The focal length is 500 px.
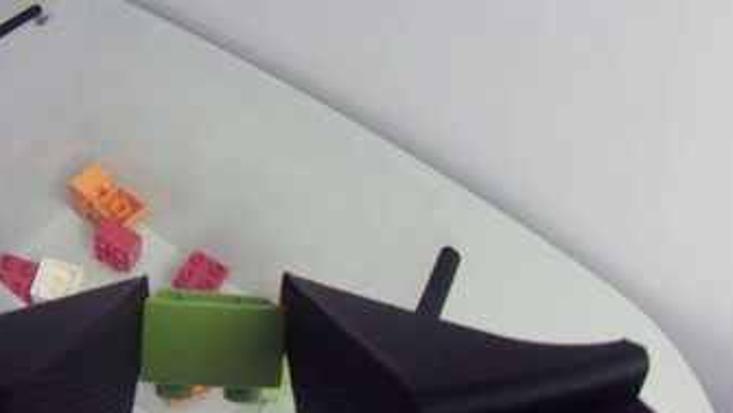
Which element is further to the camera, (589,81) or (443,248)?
(589,81)

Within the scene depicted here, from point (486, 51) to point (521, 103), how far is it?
65mm

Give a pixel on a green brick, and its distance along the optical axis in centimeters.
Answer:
(213,344), 10.0 centimeters

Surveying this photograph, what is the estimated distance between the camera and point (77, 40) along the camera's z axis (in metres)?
0.27

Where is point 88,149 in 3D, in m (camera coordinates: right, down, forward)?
(-0.214, -0.043, 0.342)

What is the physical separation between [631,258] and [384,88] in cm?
36.6

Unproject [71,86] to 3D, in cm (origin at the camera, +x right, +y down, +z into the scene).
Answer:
(-20.1, -8.3, 29.2)

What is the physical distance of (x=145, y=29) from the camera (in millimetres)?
263

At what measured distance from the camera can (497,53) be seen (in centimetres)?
45.4

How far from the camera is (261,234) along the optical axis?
335 millimetres

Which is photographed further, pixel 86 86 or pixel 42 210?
pixel 42 210

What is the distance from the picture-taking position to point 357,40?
19.43 inches

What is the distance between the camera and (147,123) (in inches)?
12.11

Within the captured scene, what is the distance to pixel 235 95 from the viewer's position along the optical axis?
10.78 inches

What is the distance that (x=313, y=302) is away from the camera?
0.09 m

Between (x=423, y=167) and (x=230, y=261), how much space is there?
258mm

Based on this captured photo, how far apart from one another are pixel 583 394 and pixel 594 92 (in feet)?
1.50

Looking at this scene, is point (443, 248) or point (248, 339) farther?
point (443, 248)
